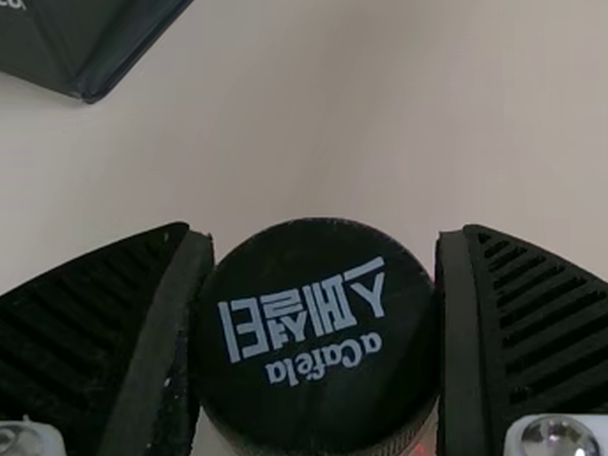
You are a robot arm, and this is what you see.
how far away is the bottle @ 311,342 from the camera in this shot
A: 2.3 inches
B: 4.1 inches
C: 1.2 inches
B
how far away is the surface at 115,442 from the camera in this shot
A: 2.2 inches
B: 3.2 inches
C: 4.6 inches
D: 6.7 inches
B
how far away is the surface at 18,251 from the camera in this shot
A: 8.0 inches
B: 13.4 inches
B
